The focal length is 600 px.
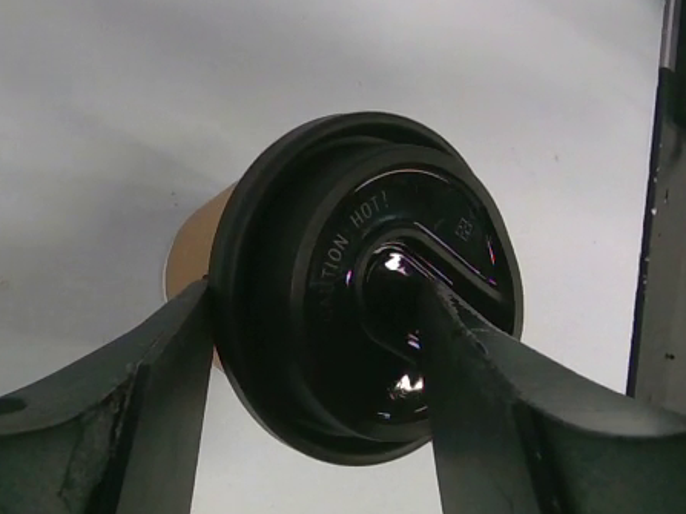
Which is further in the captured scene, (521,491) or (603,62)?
(603,62)

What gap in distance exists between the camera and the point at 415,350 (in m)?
0.146

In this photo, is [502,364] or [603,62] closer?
[502,364]

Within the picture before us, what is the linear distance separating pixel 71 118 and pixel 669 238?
35.2 cm

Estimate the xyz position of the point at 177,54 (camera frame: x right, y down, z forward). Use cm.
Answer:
(-6.3, -7.7, 22.3)

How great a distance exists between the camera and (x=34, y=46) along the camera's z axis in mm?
197

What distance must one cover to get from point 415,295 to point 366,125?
45 mm

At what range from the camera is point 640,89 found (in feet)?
1.241

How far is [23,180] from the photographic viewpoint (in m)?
0.195

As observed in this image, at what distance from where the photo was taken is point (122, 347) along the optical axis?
0.101 metres

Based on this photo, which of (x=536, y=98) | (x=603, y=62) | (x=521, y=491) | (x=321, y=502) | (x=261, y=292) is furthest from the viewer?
(x=603, y=62)

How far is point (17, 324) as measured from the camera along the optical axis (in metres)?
0.193

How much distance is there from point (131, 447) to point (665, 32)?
1.423 feet

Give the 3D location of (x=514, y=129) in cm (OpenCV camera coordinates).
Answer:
(9.1, -6.8, 31.7)

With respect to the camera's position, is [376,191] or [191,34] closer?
[376,191]

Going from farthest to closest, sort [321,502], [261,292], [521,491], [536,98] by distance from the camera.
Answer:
[536,98], [321,502], [261,292], [521,491]

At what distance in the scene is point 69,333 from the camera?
0.201 meters

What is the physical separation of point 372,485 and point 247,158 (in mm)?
149

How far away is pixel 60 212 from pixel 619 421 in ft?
0.613

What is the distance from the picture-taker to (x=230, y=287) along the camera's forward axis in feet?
0.436

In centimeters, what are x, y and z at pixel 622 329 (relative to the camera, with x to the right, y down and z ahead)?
(16.4, 4.2, 35.9)

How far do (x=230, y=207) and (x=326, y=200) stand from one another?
0.075 ft

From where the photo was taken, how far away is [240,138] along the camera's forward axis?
0.236 meters
